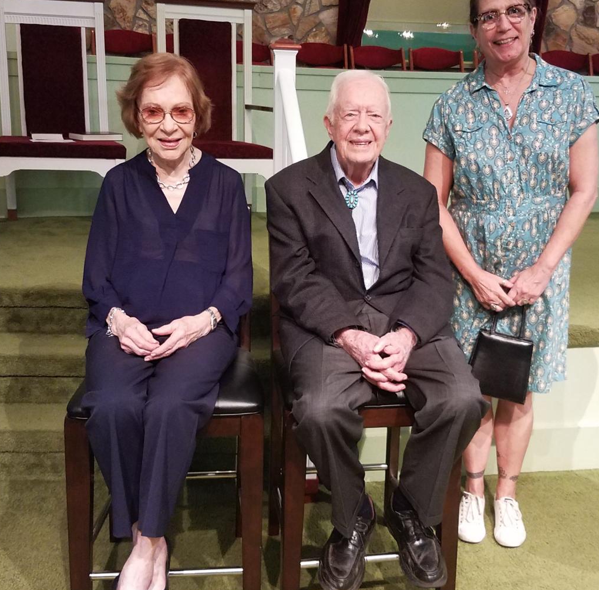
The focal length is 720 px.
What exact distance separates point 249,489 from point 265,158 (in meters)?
2.30

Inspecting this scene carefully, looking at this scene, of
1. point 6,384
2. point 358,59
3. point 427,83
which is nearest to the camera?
point 6,384

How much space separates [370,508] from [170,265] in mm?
804

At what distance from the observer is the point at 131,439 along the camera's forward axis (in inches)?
62.3

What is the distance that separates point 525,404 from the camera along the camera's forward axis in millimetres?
2171

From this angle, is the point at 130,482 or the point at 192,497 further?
the point at 192,497

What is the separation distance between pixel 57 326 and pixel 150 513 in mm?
1359

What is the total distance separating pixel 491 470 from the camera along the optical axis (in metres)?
2.58

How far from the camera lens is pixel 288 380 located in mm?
1767

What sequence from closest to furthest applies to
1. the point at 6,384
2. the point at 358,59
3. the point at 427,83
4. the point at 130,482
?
1. the point at 130,482
2. the point at 6,384
3. the point at 427,83
4. the point at 358,59

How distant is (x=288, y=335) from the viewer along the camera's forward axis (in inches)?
72.6

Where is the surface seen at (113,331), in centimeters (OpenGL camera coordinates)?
(-45, -9, -176)

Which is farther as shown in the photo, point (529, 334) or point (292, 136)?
point (292, 136)

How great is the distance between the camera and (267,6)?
251 inches

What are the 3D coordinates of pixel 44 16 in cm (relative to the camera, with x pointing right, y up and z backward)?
(-141, 154, -404)

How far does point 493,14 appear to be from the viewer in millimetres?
1887

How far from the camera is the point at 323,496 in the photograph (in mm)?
2385

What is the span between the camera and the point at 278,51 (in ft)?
10.1

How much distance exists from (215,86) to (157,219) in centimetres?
252

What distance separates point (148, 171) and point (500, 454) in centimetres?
135

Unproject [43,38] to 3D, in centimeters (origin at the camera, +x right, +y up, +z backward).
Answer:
(-141, 142, -405)

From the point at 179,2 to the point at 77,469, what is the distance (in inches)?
126

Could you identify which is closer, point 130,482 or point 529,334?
point 130,482
